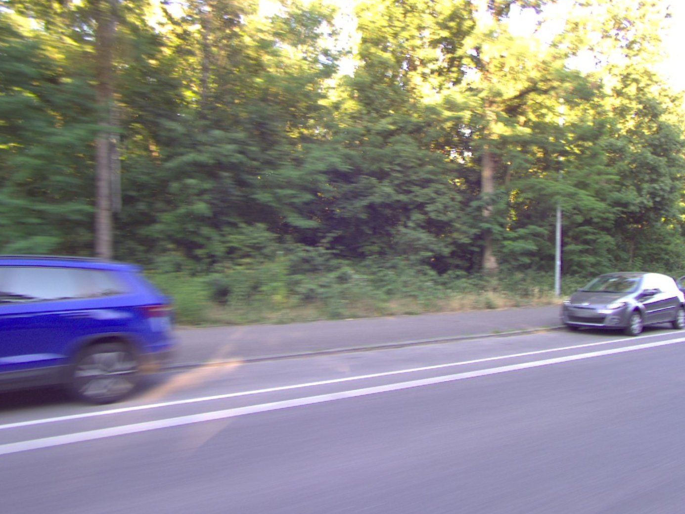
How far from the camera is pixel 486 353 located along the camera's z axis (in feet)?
26.8

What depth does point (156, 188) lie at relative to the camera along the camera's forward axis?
47.0 feet

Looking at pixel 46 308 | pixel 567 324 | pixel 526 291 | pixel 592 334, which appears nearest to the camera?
pixel 46 308

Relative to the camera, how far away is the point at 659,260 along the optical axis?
29.3 metres

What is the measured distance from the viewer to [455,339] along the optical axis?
10.0 metres

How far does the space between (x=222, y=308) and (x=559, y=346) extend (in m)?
7.56

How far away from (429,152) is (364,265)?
4.89 metres

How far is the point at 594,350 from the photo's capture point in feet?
28.6

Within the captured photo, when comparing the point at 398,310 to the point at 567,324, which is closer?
the point at 567,324

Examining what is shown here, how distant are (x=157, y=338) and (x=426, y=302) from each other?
10.6 metres

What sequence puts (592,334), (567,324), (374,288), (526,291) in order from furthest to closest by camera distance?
(526,291) > (374,288) > (567,324) > (592,334)

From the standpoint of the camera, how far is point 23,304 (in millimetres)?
5069

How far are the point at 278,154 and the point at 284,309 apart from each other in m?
5.49

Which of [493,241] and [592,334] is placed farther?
[493,241]

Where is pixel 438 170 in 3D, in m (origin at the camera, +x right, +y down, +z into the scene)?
(3.61, -3.12, 18.44)

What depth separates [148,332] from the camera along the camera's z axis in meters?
5.68

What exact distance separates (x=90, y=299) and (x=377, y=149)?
1400 centimetres

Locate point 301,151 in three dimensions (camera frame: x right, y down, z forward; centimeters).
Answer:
(-137, -340, 1631)

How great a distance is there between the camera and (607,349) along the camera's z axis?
8.81 metres

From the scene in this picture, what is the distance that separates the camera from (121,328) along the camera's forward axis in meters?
5.57

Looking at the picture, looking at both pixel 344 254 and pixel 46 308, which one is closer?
pixel 46 308

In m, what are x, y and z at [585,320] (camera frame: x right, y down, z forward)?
(5.88, 1.47, 11.80)

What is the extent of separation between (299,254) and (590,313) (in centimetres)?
827
